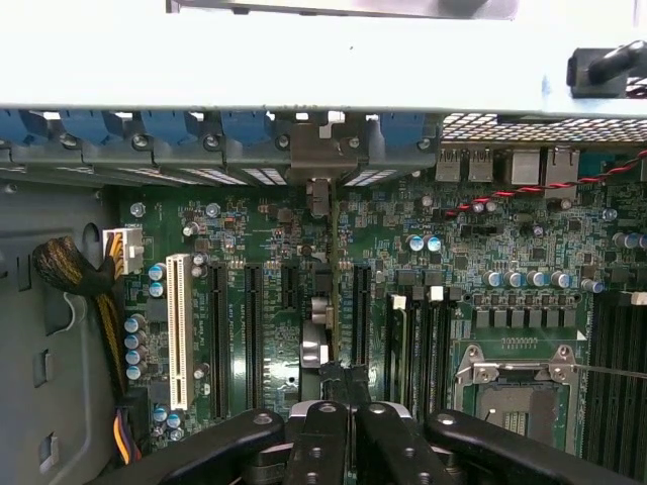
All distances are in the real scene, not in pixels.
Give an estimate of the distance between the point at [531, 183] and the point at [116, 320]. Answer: I'd say 22.9 centimeters.
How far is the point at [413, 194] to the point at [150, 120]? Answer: 15.8 centimeters or so.
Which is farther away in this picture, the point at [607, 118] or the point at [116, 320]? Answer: The point at [116, 320], I'd say.
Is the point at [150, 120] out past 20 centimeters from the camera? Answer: No
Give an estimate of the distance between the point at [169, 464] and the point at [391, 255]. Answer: Best guess: 16.9 centimeters.
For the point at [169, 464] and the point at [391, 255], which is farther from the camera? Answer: Farther: the point at [391, 255]
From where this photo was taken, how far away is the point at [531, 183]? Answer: Depth: 20.0 centimeters.
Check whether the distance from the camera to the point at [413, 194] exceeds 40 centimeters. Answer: No
